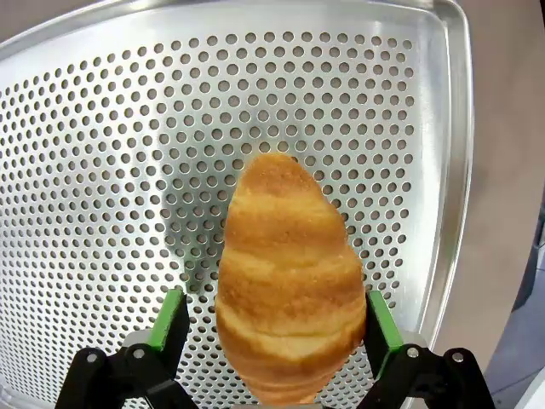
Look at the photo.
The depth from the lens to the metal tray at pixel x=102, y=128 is 0.125 metres.
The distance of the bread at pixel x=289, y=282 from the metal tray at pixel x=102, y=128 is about 0.108 metres.
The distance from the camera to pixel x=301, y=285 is 0.107 metres.
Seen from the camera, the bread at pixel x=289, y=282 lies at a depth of 0.107 metres.
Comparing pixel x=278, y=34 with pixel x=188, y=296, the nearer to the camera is pixel x=278, y=34.
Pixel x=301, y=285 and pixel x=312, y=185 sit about 0.037 metres from each other.
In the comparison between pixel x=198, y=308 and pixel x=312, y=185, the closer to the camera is pixel x=312, y=185.
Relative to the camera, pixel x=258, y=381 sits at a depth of 0.110 metres.
